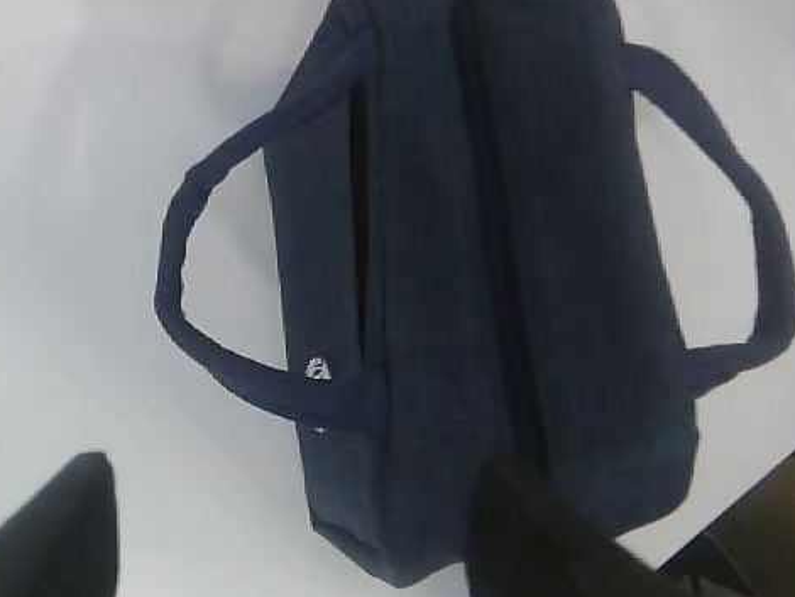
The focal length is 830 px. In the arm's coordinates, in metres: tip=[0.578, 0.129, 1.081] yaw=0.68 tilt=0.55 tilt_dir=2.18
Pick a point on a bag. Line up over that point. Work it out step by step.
Bag: pixel (477, 308)
Where the gripper would land: (256, 460)
Gap right in the image ≈ 0.077 m
Gap up in the image ≈ 0.059 m
Image right, in the arm's axes = (cos(yaw), sin(yaw)) = (cos(0.68), sin(0.68)) = (0.778, 0.629)
Image up, in the arm's axes = (-sin(yaw), cos(yaw)) = (-0.629, 0.778)
Move = gap right × image right + gap up × image up = 0.077 × (0.778, 0.629) + 0.059 × (-0.629, 0.778) = (0.023, 0.094) m
Target = tip + move = (0.578, 0.129) + (0.023, 0.094) = (0.601, 0.223) m
Length of the move = √(0.023² + 0.094²) = 0.097 m
Lined up already (within 0.02 m)? 0.097 ≥ 0.02, so no
